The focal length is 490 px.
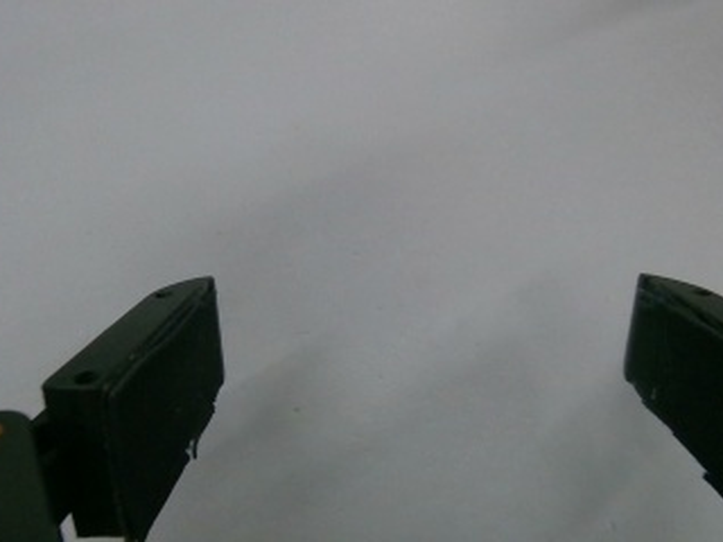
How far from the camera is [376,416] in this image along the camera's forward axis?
4.48 inches

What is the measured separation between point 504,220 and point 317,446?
0.082m

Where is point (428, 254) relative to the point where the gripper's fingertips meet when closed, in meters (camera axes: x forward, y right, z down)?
(0.025, 0.006, -0.011)

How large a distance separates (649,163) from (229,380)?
142 mm

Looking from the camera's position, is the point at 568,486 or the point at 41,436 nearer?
the point at 41,436

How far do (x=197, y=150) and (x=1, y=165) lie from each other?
6.3cm

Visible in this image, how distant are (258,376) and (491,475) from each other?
5.8 cm

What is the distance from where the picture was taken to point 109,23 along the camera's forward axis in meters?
0.200

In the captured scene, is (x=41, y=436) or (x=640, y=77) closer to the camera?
(x=41, y=436)

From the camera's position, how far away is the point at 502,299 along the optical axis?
129 mm

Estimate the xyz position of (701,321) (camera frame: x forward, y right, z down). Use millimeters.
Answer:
(75, 53, 8)

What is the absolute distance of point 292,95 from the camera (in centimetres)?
17.3

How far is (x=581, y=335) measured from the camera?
0.403ft

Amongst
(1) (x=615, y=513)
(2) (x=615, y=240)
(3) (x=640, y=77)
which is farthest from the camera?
(3) (x=640, y=77)

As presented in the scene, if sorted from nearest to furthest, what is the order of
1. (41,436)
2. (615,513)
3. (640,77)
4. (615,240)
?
1. (41,436)
2. (615,513)
3. (615,240)
4. (640,77)

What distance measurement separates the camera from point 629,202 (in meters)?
0.145

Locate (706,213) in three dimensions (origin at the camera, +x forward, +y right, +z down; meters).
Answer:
(0.142, 0.102, -0.017)

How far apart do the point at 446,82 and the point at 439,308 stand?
0.092 metres

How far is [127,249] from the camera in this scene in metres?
0.140

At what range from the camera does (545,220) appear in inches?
5.59

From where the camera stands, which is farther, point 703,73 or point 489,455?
point 703,73

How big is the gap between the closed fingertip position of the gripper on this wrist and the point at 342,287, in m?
0.027

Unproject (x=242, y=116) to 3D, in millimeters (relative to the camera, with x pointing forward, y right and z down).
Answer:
(168, -41, -53)

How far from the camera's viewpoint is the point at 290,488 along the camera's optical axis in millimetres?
106

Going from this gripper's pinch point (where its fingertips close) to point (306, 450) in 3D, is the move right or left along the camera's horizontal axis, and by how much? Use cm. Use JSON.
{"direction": "left", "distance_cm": 2.5}

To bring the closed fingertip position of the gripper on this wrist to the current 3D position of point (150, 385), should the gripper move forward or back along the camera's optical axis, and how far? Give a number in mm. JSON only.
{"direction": "back", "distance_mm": 43}

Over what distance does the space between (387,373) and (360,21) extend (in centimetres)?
14.8
